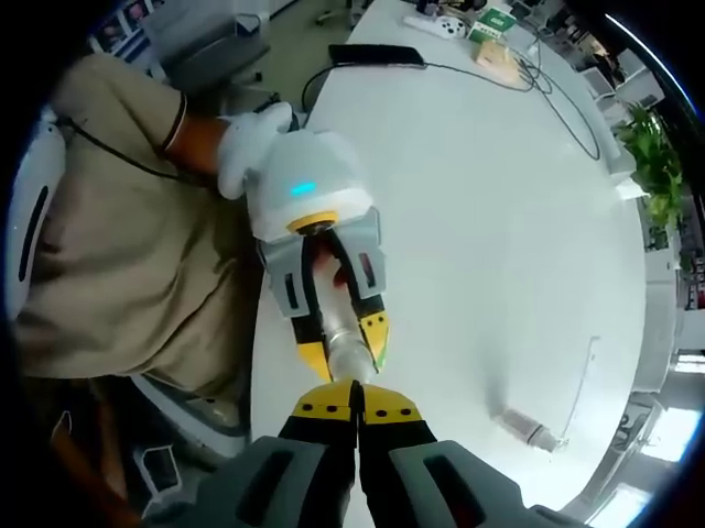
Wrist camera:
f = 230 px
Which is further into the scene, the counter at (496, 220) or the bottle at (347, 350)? the counter
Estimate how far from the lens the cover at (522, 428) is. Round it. 0.18 meters
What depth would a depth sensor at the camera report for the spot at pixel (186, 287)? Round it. 0.20 meters
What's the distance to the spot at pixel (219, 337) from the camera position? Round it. 0.23 meters
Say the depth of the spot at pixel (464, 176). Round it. 0.26 meters
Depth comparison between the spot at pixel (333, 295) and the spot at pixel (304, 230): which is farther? the spot at pixel (333, 295)
